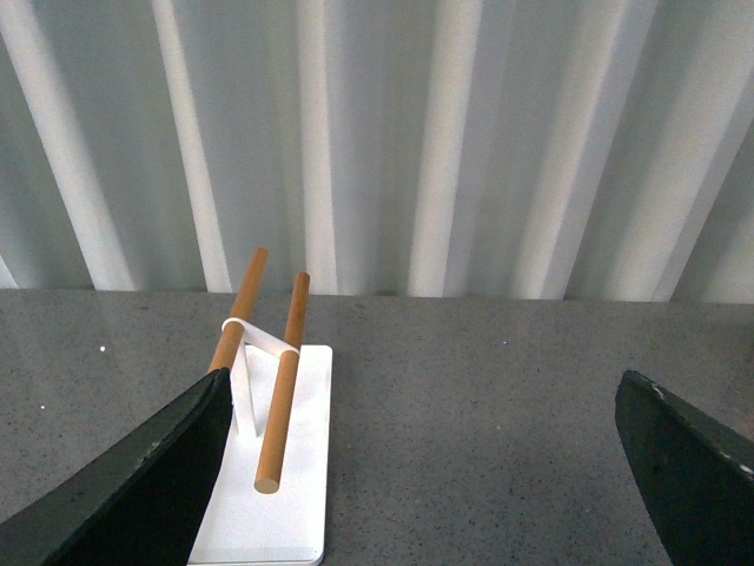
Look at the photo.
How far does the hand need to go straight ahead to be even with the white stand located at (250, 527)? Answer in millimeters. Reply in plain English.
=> Only counting the approach direction, the white stand located at (250, 527) is forward of the fingertip plane by 146 millimeters.
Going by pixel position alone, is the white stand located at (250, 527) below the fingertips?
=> Yes.
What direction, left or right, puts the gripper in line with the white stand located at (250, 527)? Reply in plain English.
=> From the hand's current position, the white stand located at (250, 527) is to the left.
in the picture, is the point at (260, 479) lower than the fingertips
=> Yes.
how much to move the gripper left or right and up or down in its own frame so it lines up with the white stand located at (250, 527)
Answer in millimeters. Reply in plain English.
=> The alignment correction needed for the white stand located at (250, 527) in the tool frame is 107 millimeters left and 274 millimeters down.
